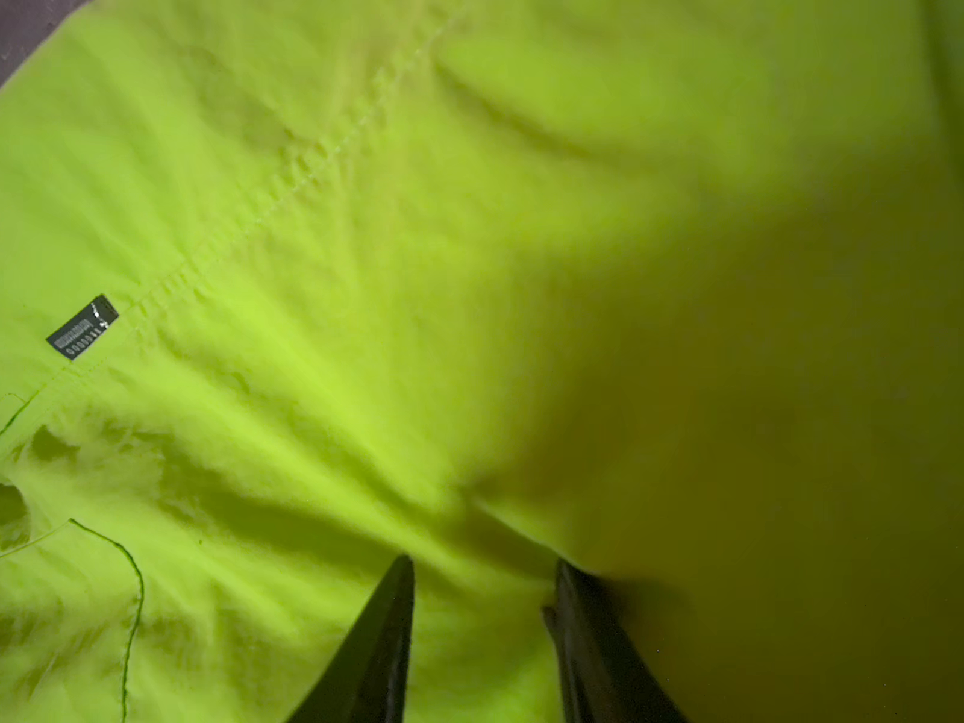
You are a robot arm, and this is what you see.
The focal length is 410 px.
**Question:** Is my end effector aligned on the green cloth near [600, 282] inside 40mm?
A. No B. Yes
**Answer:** A

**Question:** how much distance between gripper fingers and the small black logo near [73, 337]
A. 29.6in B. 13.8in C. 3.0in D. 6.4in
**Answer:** D

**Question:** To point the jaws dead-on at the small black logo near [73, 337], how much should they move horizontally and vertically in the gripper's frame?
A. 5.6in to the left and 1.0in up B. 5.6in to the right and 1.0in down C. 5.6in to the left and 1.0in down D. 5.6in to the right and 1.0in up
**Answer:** A

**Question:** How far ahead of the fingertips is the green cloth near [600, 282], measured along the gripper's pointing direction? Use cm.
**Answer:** 2.4cm.

